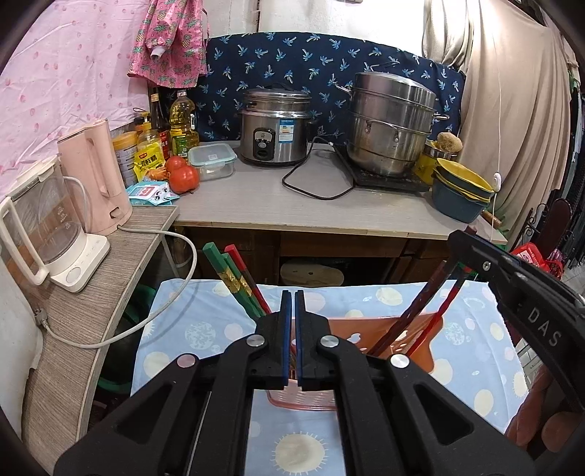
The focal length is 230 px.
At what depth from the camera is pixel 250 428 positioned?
0.683ft

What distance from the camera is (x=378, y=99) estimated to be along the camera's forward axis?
1.704ft

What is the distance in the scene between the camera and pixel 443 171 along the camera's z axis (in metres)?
0.56

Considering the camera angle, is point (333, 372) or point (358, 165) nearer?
point (333, 372)

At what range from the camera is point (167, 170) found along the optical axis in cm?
60.2

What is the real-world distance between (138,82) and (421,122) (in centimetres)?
103.0

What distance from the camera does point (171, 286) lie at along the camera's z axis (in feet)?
1.21

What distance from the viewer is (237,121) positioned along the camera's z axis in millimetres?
911

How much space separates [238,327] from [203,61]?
0.96m

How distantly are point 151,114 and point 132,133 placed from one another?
0.17 meters

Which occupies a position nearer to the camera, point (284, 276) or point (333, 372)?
point (333, 372)

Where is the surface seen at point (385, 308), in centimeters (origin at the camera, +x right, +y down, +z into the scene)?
(16.9, 12.8, 36.9)

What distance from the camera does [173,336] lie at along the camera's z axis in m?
0.30

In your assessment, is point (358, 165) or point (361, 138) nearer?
point (361, 138)

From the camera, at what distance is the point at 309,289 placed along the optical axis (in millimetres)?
397

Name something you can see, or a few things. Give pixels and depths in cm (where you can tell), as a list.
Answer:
- pink slotted utensil holder (395, 340)
- counter (292, 198): 58.9 cm
- rice cooker (275, 125): 63.3 cm
- blue dotted cloth (204, 329): 32.1 cm

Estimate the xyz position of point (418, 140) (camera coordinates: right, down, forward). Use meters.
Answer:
(0.394, -0.305, 0.578)

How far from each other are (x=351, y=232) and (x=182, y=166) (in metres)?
0.49
